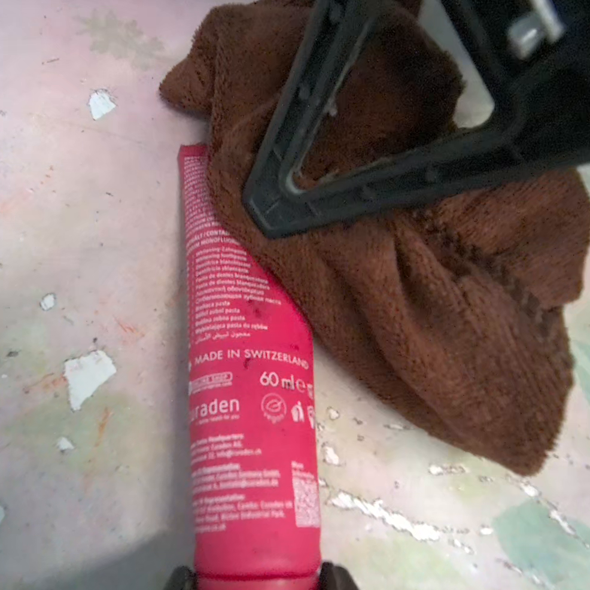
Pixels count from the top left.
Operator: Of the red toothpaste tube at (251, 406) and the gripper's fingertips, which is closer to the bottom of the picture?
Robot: the gripper's fingertips
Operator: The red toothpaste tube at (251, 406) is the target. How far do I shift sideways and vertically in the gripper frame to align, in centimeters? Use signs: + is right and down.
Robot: -0.2, -3.2
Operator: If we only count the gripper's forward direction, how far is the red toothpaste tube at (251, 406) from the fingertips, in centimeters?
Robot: 1.6
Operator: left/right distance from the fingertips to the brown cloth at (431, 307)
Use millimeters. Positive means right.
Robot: 41
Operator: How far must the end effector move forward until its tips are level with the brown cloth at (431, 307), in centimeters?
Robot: 2.7
